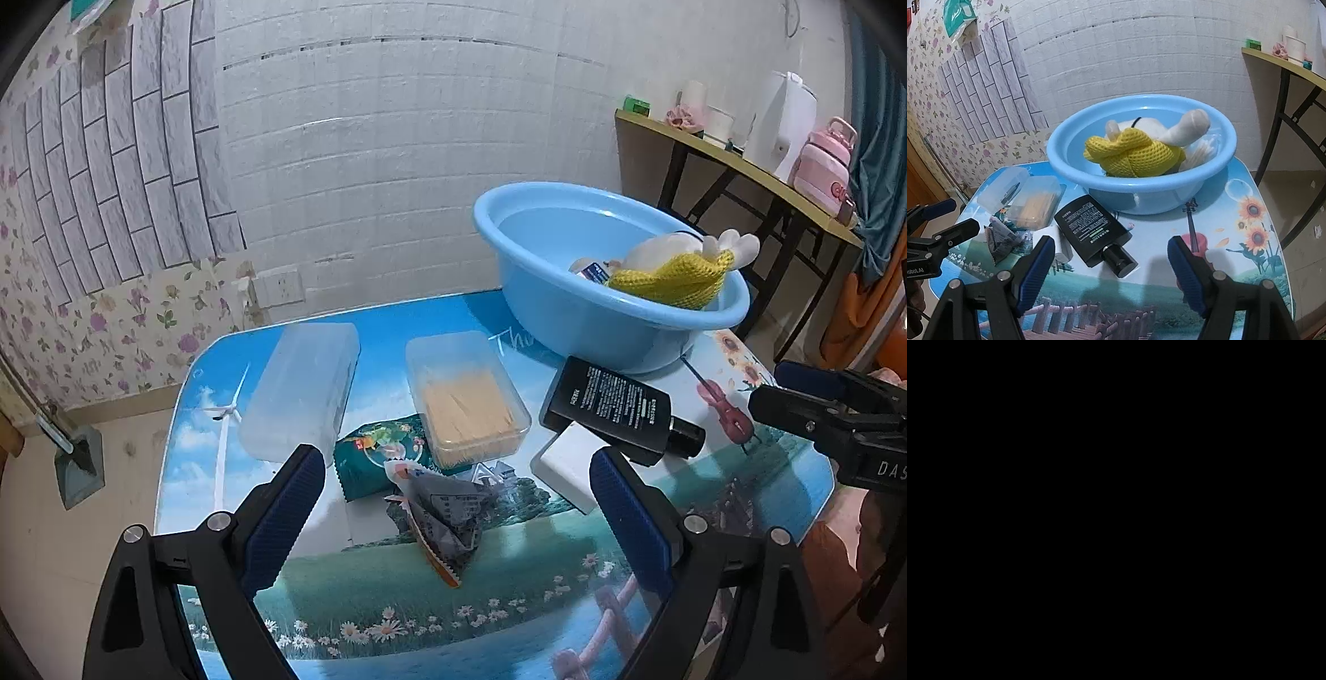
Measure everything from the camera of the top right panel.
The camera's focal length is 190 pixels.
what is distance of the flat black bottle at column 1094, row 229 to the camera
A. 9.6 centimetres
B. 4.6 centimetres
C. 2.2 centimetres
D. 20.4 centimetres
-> D
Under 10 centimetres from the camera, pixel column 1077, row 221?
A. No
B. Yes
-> A
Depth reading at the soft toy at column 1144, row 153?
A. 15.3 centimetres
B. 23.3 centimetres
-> A
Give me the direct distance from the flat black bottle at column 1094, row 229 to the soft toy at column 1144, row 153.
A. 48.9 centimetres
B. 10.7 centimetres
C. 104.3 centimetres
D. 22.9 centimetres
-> B
